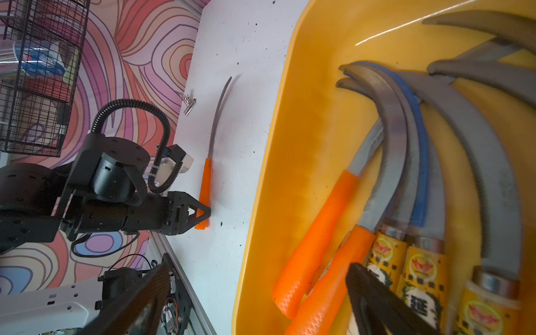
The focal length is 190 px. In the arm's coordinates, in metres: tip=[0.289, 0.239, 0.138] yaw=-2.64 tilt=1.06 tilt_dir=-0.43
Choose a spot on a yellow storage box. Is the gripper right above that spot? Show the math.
Yellow storage box: at (261, 203)
Where the gripper would land: (341, 258)
Error right in the picture ≈ -0.060 m
Error up in the picture ≈ 0.045 m
Picture right, in the arm's axes = (cos(yaw), sin(yaw)) = (cos(-2.64), sin(-2.64)) = (-0.877, -0.481)
Picture up, in the arm's axes = (-sin(yaw), cos(yaw)) = (0.481, -0.877)
Move = error right · picture right + error up · picture up = -0.060 · (-0.877, -0.481) + 0.045 · (0.481, -0.877) = (0.074, -0.011) m
Goal = tip + move = (0.289, 0.239) + (0.074, -0.011) = (0.363, 0.228) m
Distance to move = √(0.074² + (-0.011)²) = 0.075 m
Lined up (within 0.02 m)? 0.075 ≥ 0.02, so no
